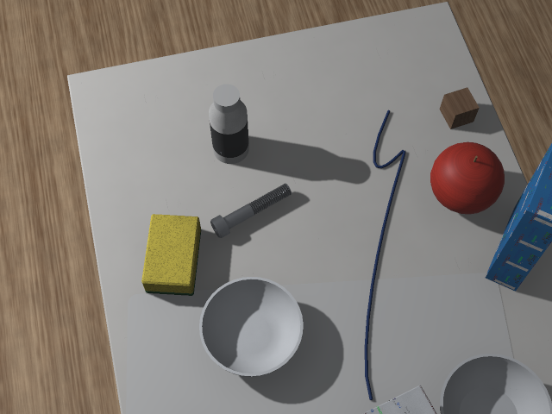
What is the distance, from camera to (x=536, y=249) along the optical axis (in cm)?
83.2

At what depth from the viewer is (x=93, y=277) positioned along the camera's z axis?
1792 millimetres

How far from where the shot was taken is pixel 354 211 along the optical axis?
0.974 m

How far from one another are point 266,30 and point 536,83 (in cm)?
68.9

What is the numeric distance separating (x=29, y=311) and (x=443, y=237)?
1.093 m

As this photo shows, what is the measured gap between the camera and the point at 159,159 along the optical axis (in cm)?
100.6

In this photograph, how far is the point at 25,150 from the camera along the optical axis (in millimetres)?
1937

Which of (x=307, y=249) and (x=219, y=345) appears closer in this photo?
(x=219, y=345)

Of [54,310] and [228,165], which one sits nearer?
[228,165]

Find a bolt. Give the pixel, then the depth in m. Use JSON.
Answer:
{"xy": [248, 210], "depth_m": 0.952}

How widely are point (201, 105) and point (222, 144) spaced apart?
101 millimetres

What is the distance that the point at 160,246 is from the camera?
3.006 feet

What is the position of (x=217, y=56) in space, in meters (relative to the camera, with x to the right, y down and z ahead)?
(-0.077, -0.198, 1.077)

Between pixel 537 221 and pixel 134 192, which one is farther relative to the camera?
pixel 134 192

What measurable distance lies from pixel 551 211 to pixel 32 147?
1.441 meters

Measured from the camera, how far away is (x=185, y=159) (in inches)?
39.61

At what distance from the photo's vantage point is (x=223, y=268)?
94.0cm

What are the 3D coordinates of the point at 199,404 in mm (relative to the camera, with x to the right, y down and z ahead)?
(-81, 209, 870)
